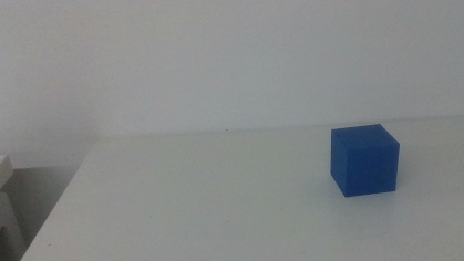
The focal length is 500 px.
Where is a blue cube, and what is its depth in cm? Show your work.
Location: (363, 146)
Edge pixels: (361, 126), (369, 194)
Span in the image = sqrt((369 - 361)^2 + (194 - 126)^2) = 68 px
Actual span: about 6.9 cm
Depth = focal length * actual span / span in the image = 500 * 6.9 / 68 = 50.7 cm
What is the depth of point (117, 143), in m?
0.627
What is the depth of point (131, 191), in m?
0.515
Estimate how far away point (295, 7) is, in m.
0.553
